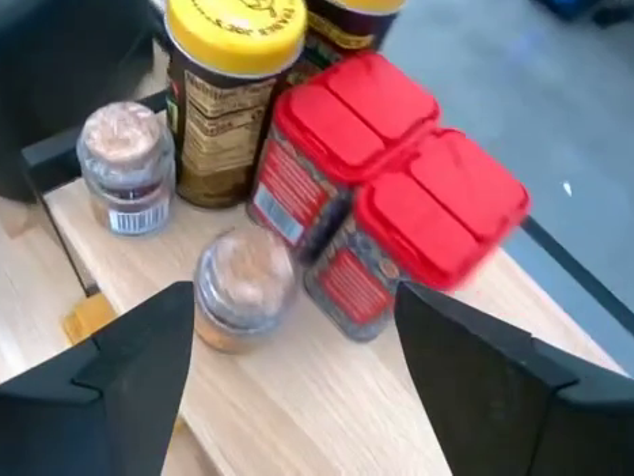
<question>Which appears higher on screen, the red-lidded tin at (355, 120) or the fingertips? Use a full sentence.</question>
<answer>The red-lidded tin at (355, 120) is higher in the camera image.</answer>
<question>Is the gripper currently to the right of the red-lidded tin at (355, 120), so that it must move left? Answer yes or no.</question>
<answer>No</answer>
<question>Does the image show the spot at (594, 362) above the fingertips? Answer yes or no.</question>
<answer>No.</answer>
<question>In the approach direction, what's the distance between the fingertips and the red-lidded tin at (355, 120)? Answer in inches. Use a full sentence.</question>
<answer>Along the tool axis, the red-lidded tin at (355, 120) sits beyond the tool tip by 3.1 inches.</answer>
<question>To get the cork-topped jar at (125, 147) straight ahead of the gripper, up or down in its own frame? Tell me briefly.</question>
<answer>Move the gripper up.</answer>
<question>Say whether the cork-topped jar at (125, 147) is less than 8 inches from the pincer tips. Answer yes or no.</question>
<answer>Yes</answer>
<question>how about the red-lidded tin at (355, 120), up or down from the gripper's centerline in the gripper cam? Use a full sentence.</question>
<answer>Aiming the end effector at the red-lidded tin at (355, 120) requires, in the camera image, a move up.</answer>
